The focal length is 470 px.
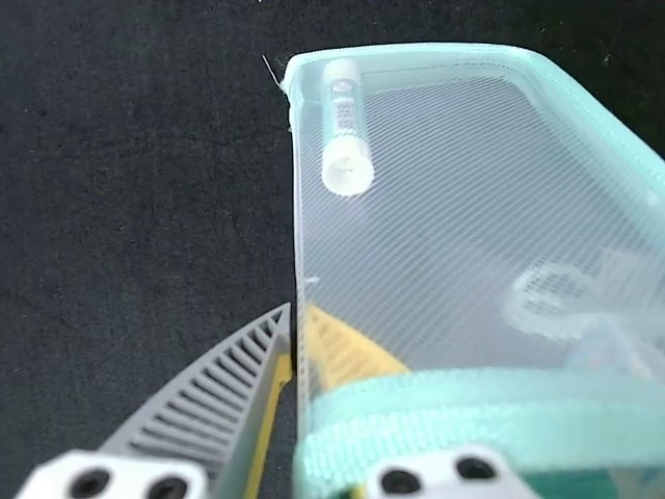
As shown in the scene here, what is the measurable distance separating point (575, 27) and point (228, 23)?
147 mm

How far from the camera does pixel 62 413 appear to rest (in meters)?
0.253

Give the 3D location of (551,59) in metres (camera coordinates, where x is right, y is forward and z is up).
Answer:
(0.098, 0.203, 0.079)

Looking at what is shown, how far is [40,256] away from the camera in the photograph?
9.11 inches

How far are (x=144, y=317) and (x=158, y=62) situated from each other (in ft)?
0.398

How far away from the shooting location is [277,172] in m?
0.218

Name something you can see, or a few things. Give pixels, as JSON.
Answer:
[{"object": "pouch", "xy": [457, 239]}, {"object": "white tube", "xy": [345, 125]}]

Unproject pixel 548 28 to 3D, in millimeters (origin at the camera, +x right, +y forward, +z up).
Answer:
(96, 201, 91)

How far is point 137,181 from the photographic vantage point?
0.221 m

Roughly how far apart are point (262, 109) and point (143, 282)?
102 millimetres

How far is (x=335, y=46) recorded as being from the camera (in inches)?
8.05

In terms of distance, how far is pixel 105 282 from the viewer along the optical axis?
9.21 inches

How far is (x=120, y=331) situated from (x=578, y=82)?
0.794 ft

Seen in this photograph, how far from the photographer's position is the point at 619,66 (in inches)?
8.02

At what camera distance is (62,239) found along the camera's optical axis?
0.751ft
